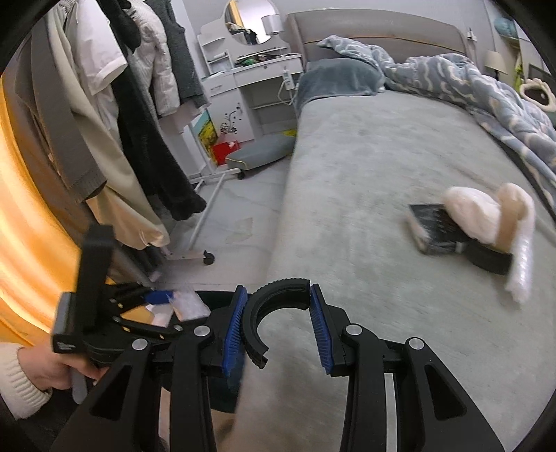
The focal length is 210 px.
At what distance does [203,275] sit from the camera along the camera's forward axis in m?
0.823

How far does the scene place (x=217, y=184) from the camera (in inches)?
51.24

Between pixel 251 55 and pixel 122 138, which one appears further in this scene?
pixel 251 55

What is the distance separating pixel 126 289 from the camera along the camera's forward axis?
0.207 meters

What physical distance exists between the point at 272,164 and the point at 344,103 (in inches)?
30.46

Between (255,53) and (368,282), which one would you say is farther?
(255,53)

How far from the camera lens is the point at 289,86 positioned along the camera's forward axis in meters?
1.210

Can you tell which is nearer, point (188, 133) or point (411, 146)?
point (411, 146)

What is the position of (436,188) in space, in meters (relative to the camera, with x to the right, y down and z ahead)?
(0.214, -0.062, 0.225)

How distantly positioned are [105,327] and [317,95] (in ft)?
3.200

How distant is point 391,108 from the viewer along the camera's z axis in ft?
1.652

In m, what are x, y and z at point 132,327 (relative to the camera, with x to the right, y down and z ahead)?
(-0.126, 0.081, 0.142)

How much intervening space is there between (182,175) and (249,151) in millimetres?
866

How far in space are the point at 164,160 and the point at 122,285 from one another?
0.406 m

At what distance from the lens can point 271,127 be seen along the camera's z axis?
1.706 metres

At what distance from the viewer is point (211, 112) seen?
55.28 inches

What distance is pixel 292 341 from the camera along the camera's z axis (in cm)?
15.7

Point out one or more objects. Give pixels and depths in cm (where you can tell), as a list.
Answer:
- rumpled blue quilt (493, 93)
- grey bed (365, 181): 27.2 cm
